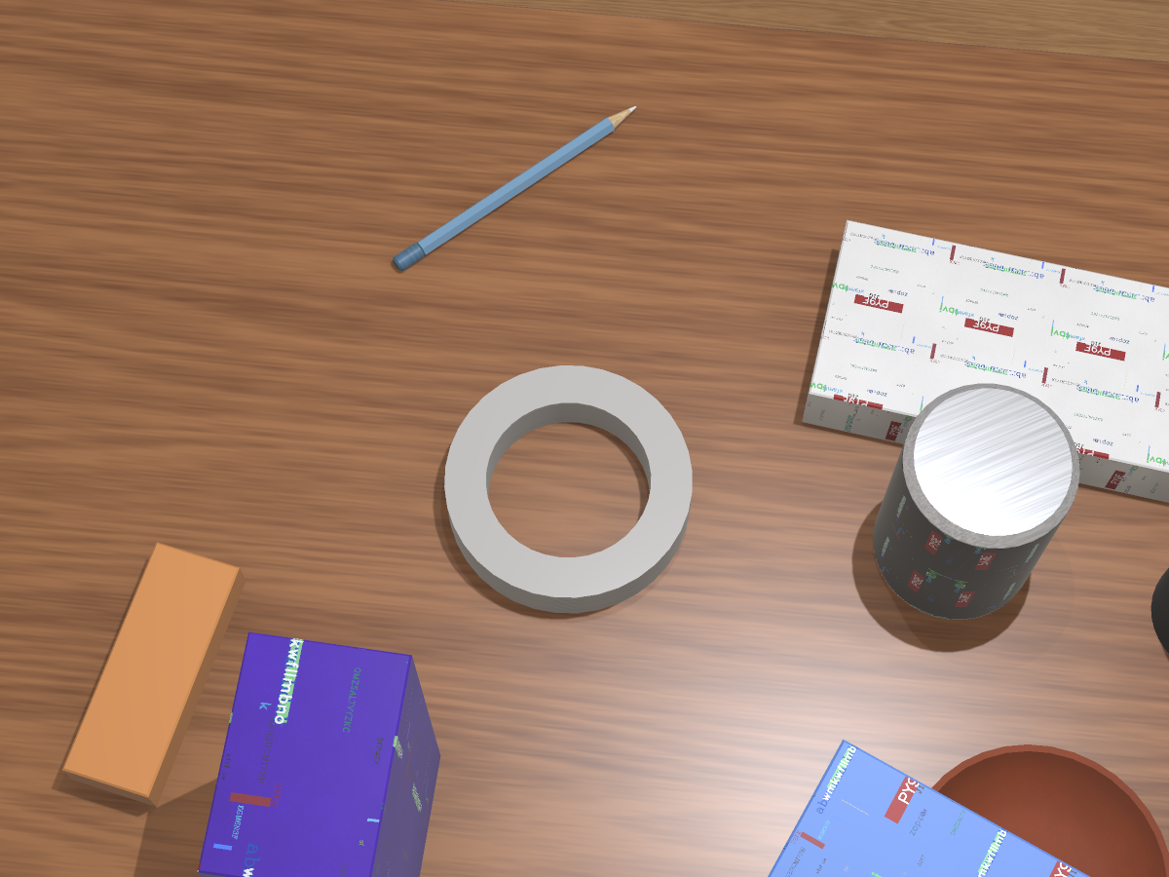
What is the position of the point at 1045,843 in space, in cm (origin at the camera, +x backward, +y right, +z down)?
(-93.7, 20.3, 17.8)

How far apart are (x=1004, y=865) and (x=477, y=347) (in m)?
0.467

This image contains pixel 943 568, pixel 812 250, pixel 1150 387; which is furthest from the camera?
pixel 812 250

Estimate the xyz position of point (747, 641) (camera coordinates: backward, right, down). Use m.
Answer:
(-0.976, 0.075, 0.093)

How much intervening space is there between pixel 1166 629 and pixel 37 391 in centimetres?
53.9

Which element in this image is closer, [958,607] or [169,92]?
[958,607]

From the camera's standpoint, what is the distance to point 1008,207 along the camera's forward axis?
3.471ft

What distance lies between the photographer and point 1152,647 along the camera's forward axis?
0.974 m

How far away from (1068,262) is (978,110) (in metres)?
0.094

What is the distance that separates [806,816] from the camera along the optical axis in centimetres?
63.9

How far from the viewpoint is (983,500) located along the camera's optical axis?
884 mm

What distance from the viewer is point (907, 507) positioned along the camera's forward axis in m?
0.901

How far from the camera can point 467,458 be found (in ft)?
3.227

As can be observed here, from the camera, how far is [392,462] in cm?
100.9

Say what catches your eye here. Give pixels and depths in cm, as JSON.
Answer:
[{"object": "pencil", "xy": [508, 191], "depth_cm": 105.3}]

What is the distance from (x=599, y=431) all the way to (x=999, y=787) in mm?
247

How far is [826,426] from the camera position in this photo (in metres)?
1.013

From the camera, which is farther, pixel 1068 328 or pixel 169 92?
pixel 169 92
